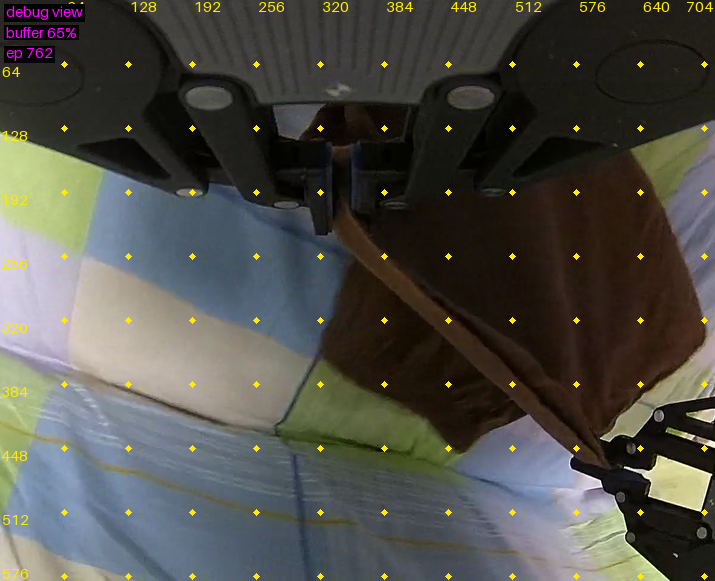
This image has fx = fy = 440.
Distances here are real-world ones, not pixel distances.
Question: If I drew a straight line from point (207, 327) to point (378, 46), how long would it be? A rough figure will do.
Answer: 25 centimetres

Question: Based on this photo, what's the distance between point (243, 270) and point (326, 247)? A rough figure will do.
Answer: 5 centimetres

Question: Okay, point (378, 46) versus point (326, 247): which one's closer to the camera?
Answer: Point (378, 46)

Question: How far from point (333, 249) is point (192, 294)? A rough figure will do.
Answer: 9 centimetres

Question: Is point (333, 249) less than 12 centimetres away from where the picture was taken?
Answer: Nope

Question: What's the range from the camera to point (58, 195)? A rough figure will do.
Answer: 22 centimetres

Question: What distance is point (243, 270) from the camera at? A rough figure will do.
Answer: 26 centimetres

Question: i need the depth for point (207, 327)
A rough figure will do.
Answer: 28 centimetres

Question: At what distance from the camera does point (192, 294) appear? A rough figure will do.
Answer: 27 centimetres

